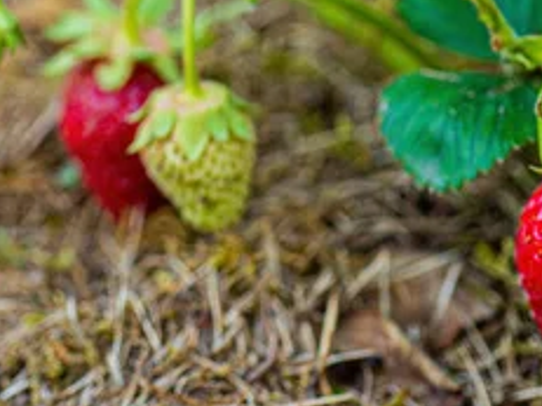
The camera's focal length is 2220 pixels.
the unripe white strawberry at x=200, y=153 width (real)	2 cm.
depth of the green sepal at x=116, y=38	41 cm.
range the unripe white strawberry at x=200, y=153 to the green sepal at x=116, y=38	3 cm.
